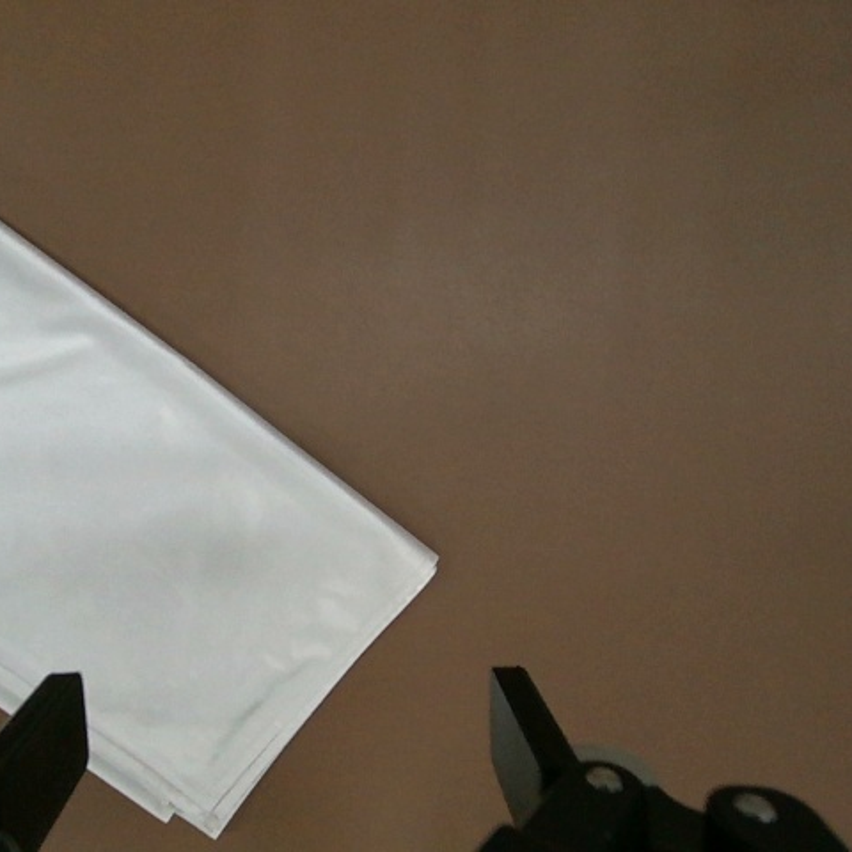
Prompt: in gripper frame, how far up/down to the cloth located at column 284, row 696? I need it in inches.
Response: 8.2 in down

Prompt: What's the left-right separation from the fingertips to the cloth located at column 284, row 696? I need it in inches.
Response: 1.1 in left

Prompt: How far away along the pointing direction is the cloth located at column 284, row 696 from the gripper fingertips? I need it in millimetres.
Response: 382 mm

